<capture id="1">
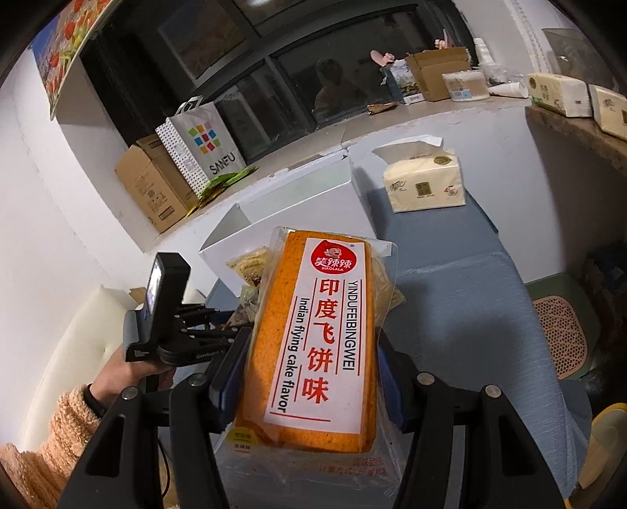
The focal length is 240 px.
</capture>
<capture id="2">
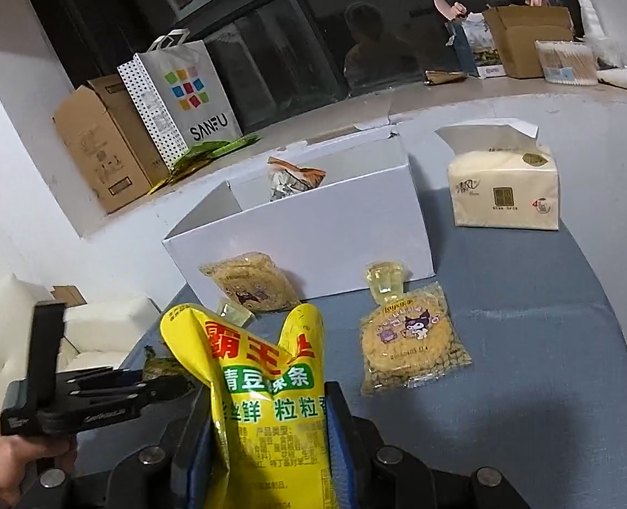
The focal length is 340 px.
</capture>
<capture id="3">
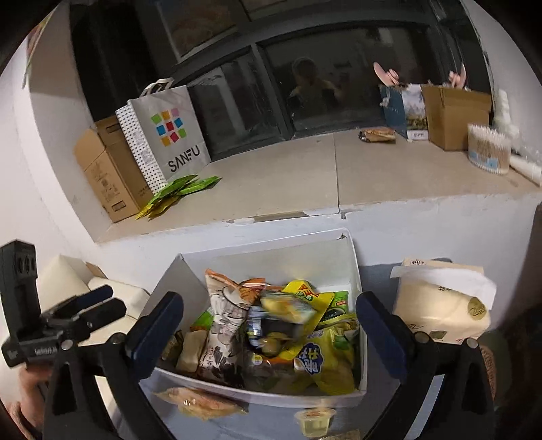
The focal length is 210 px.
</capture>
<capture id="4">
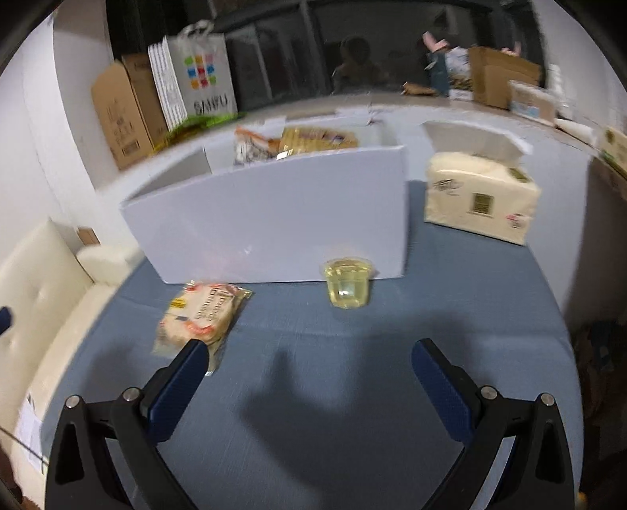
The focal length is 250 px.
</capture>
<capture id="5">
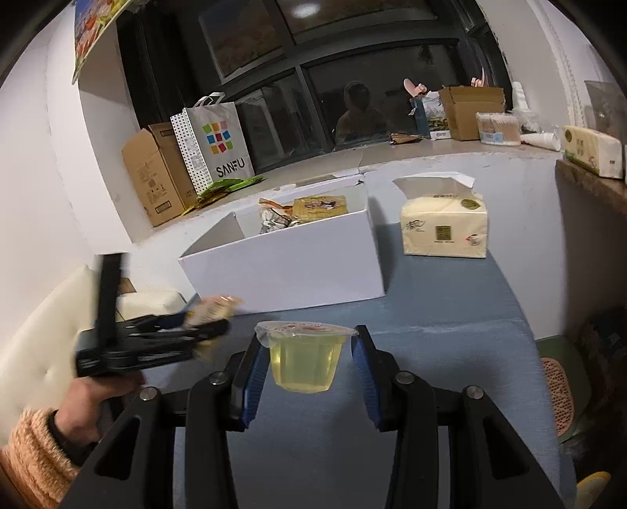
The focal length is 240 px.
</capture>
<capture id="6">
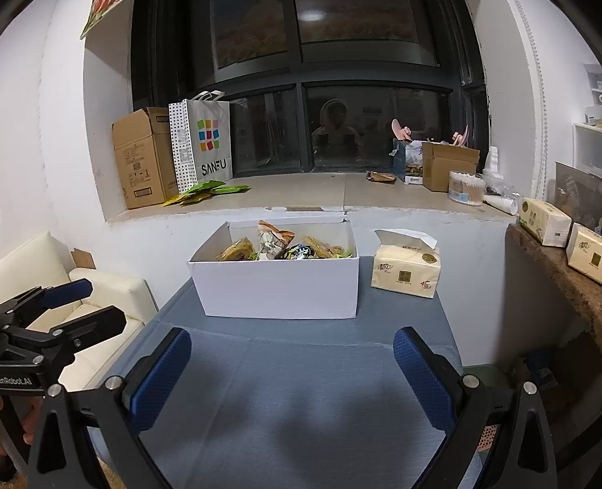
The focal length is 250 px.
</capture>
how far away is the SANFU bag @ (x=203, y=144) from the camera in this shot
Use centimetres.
91.0 cm

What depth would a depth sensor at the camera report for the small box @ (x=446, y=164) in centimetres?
64.5 cm

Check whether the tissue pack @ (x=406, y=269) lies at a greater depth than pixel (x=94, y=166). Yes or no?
no

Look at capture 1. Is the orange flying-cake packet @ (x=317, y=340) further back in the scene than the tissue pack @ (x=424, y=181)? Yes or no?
no

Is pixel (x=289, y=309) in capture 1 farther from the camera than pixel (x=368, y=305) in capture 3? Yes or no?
yes

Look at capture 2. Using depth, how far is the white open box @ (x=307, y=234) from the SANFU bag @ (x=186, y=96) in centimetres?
83.3 cm

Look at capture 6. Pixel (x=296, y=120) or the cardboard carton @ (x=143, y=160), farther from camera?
pixel (x=296, y=120)

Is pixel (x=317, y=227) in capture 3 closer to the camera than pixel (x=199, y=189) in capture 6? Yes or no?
yes

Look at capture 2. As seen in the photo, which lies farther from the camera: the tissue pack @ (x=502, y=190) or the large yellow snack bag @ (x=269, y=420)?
the tissue pack

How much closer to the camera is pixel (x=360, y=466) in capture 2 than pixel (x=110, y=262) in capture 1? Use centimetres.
93.5 cm

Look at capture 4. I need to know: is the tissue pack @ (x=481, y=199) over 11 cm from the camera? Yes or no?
yes

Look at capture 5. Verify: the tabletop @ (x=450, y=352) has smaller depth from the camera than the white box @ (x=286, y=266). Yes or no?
yes

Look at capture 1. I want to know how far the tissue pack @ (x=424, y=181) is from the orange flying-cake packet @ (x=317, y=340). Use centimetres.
34.0 cm

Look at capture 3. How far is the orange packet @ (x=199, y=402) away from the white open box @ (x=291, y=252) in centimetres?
23.7 cm

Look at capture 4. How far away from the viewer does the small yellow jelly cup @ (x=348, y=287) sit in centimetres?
19.5 cm

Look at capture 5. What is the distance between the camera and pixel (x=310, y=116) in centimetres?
88.2 cm

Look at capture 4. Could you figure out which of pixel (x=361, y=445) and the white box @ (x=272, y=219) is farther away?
the white box @ (x=272, y=219)

